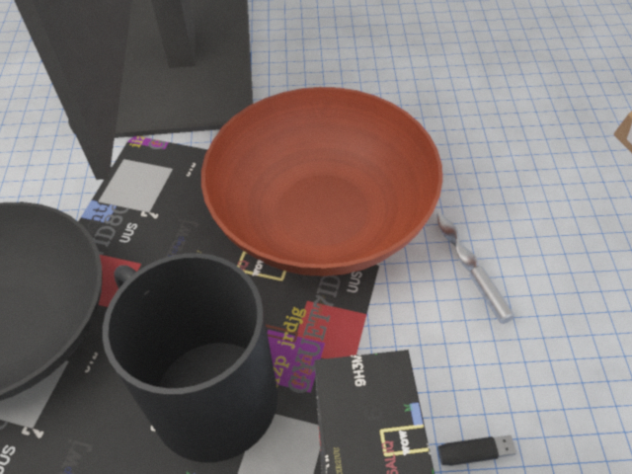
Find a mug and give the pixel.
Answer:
(193, 345)

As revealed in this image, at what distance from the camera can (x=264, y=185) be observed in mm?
540

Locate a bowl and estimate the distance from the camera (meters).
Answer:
(322, 180), 0.547 meters

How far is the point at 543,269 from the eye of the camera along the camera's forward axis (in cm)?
49.4

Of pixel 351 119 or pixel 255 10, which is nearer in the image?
pixel 351 119

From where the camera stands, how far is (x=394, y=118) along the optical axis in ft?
1.738

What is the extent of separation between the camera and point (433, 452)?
414 millimetres

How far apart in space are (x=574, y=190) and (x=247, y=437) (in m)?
0.339

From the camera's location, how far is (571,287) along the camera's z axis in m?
0.484

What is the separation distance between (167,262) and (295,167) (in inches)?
8.24

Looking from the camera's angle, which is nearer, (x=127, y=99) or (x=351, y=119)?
(x=351, y=119)

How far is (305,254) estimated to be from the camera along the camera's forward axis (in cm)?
50.0

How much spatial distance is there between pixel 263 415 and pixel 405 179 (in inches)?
8.93

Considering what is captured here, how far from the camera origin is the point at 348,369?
0.266 meters

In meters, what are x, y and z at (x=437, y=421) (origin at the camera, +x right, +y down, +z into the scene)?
(0.081, 0.123, 0.426)

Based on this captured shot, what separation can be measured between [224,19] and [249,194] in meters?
0.245

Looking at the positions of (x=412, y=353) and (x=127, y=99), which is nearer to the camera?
(x=412, y=353)

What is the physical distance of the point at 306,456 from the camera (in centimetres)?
41.4

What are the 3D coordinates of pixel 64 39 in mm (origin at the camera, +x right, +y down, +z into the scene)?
(-129, -101, 331)
